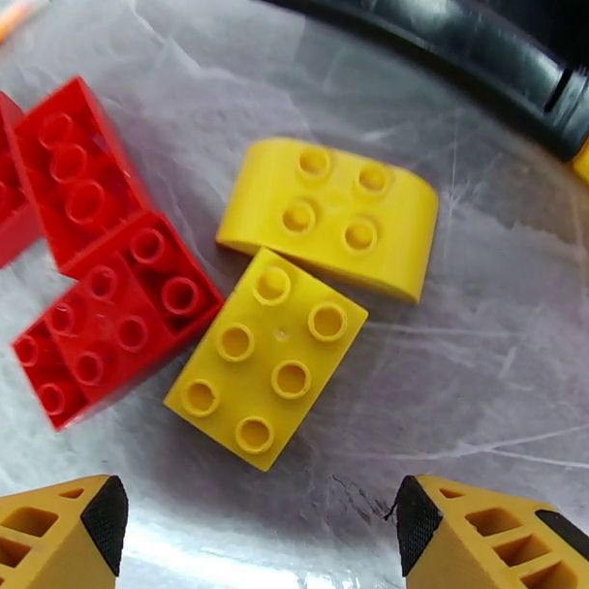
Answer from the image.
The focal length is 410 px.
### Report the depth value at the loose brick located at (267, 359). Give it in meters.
0.099m

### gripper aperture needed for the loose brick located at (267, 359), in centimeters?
3.1cm

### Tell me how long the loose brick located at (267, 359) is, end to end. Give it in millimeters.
47mm

